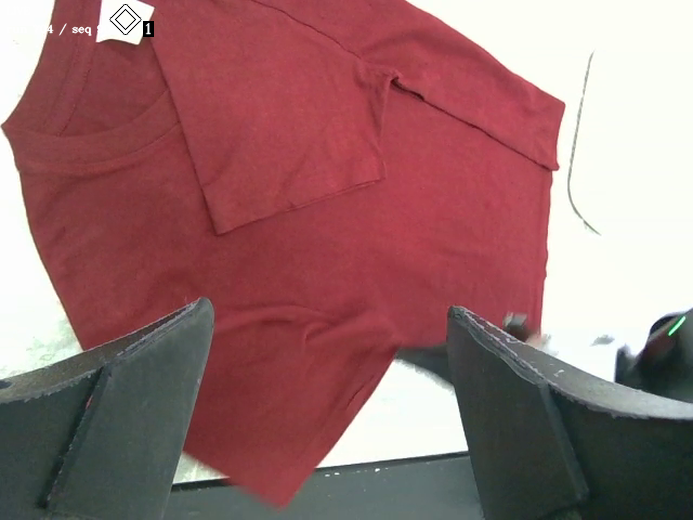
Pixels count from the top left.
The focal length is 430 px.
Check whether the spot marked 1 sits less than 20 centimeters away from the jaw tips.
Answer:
no
